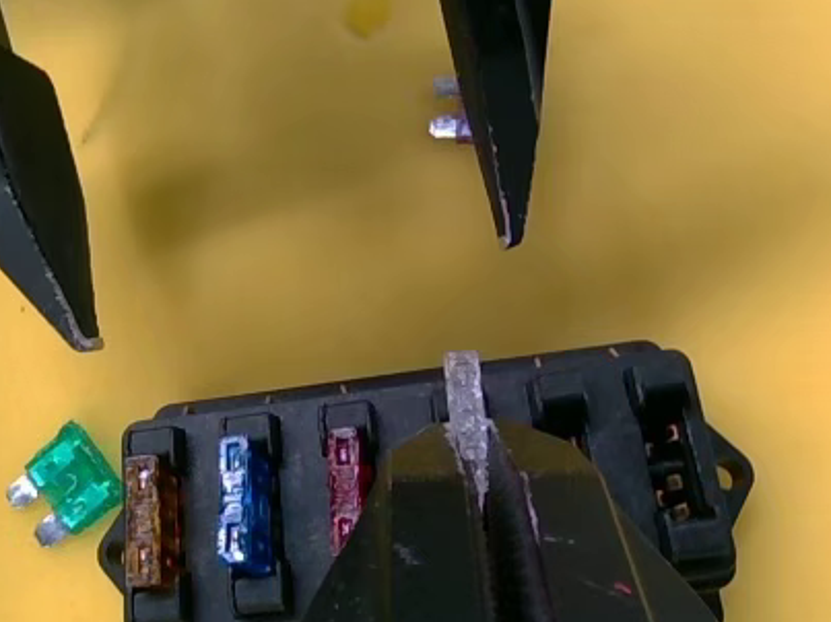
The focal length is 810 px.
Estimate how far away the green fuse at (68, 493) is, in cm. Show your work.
Physical size ≈ 1.7 cm
Edges: (37, 453), (92, 523)
Size in the image = √((92 - 37)² + (523 - 453)²) = 89 px
Distance from the camera = focal length · physical size / size in the image = 810 · 1.7 / 89 = 15.5 cm
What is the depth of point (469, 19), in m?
0.125
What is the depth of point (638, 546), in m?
0.071
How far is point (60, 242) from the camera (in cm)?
12.9
